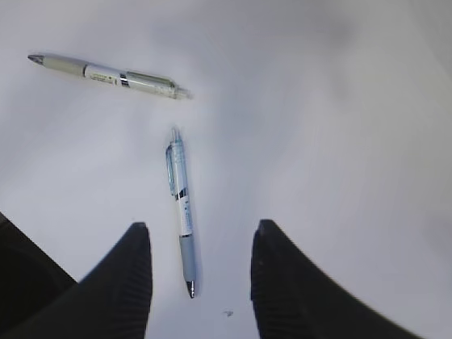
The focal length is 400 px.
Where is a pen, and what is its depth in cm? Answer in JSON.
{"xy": [174, 156], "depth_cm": 35.1}
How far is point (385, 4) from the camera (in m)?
0.348
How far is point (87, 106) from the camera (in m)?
0.366
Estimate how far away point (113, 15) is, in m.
0.366
